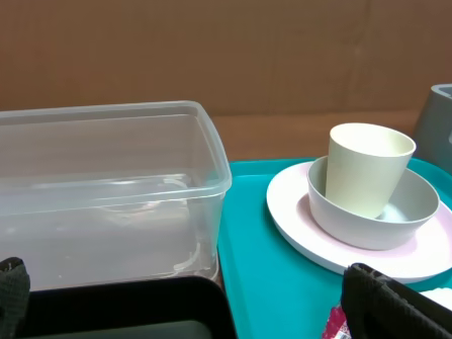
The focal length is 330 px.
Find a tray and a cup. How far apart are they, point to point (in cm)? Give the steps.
Tray: at (283, 291), depth ~ 27.3 cm
Cup: at (355, 178), depth ~ 31.6 cm
Difference in the image plane ~ 12.3 cm
Depth difference = 31.6 - 27.3 = 4.3 cm
Distance = sqrt(difference in the image plane**2 + depth difference**2) = sqrt(12.3**2 + 4.3**2) = 13.0 cm
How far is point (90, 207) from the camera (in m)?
0.245
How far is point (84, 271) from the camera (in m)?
0.290
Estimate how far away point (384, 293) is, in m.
0.076
